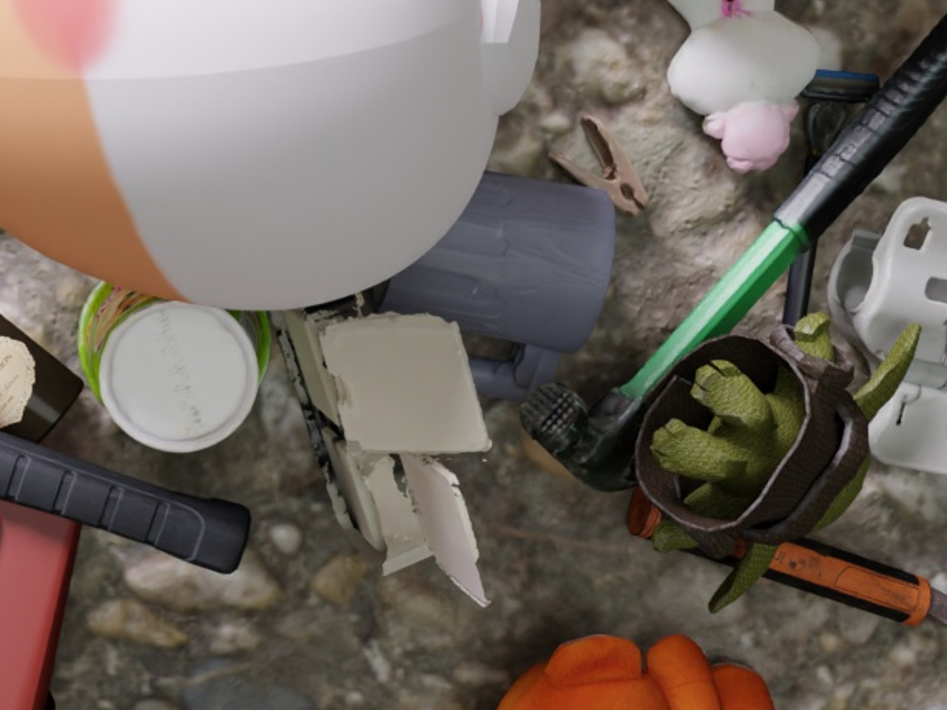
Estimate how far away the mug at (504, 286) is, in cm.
71.3
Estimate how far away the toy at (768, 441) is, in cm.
70.0
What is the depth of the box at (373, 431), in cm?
66.1
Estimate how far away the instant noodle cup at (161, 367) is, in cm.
67.4
